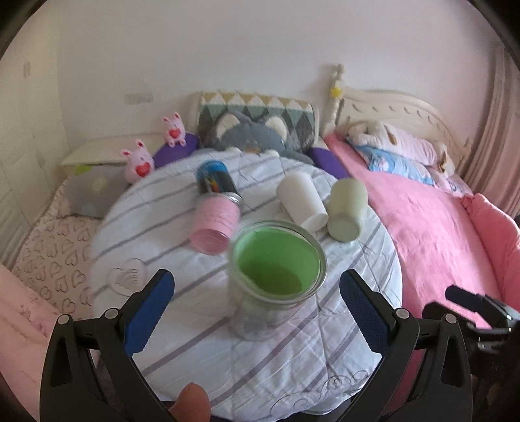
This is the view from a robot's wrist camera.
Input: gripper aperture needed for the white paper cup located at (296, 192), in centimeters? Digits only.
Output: 6
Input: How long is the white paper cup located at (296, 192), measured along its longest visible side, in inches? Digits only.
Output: 4
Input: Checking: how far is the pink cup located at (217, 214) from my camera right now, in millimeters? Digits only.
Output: 266
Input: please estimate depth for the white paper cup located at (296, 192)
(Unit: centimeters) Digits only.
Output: 32
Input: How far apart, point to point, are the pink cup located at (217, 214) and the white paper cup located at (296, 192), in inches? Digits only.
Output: 5
